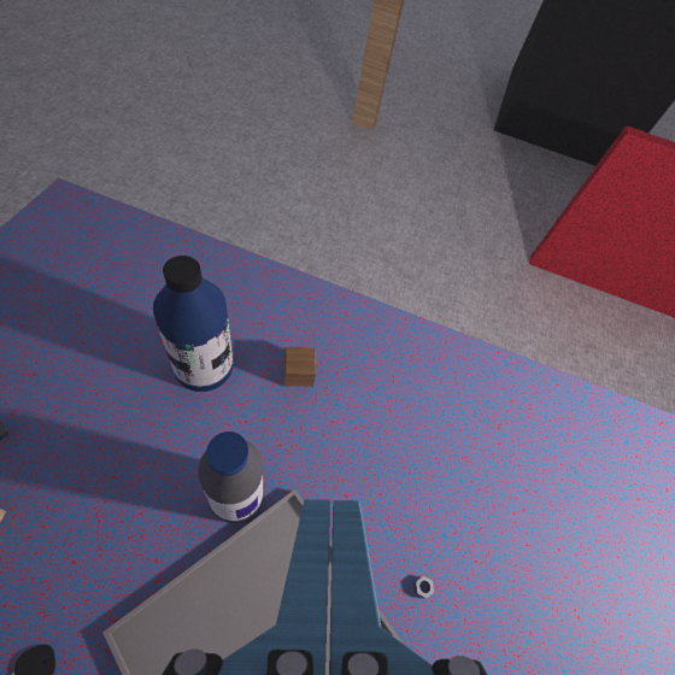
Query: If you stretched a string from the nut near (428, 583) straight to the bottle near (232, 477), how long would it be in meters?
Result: 0.227 m
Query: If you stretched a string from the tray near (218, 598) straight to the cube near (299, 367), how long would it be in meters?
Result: 0.231 m
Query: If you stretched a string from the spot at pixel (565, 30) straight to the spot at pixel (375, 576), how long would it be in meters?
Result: 1.942 m
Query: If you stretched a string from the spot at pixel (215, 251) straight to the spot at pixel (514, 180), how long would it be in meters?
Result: 1.574 m
